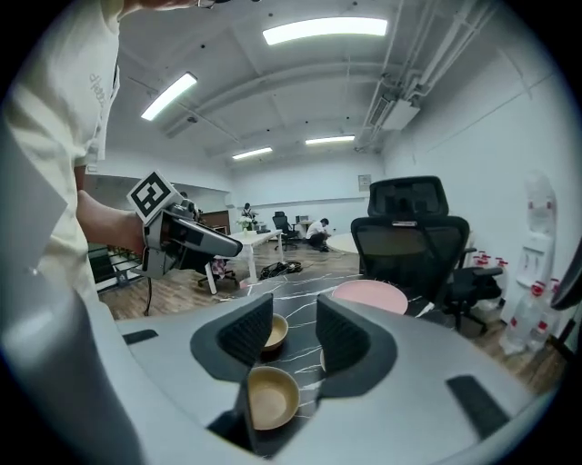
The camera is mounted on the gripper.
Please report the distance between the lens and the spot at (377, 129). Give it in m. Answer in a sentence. It's about 2.57 metres away.
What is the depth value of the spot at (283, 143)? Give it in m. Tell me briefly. Estimated at 3.85 metres.
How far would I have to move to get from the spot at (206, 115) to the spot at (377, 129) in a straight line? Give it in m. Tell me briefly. 3.92 metres
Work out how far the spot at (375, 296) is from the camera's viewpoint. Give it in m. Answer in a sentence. It's 0.43 metres away.
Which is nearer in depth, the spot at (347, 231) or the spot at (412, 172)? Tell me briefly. The spot at (412, 172).
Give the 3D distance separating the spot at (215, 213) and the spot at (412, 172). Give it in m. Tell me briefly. Roughly 6.40 metres.
